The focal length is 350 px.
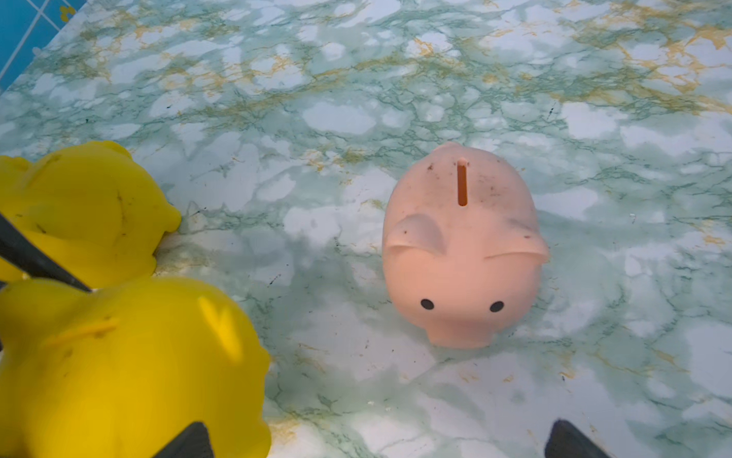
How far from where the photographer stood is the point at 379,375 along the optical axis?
0.25 meters

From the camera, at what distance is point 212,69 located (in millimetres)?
457

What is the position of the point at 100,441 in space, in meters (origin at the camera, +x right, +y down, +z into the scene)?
(-0.097, 0.072, 0.124)

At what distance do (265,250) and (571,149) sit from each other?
0.28m

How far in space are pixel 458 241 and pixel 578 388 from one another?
0.455ft

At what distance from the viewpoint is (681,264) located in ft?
0.81

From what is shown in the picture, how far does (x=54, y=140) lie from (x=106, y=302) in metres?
0.43

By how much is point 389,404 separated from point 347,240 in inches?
5.06

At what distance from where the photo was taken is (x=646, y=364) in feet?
0.73

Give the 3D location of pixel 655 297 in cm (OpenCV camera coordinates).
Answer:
(20.5, 4.6, 24.0)

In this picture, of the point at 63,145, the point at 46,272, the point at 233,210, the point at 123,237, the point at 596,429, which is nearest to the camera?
the point at 46,272

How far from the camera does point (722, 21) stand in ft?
1.14

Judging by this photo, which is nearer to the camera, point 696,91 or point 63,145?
point 696,91

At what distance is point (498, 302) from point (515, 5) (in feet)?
1.24

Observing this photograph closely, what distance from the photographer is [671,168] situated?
0.933 feet

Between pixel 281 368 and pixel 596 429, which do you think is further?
pixel 281 368

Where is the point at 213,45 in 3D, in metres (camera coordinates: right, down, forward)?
(-0.207, -0.232, 0.483)

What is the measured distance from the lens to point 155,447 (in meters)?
0.13

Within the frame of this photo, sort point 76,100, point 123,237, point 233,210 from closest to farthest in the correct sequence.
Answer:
point 123,237
point 233,210
point 76,100

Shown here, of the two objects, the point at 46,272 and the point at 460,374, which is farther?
the point at 460,374

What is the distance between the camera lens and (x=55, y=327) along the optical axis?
5.55 inches

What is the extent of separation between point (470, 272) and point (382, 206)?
0.15 meters

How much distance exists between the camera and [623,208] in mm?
275
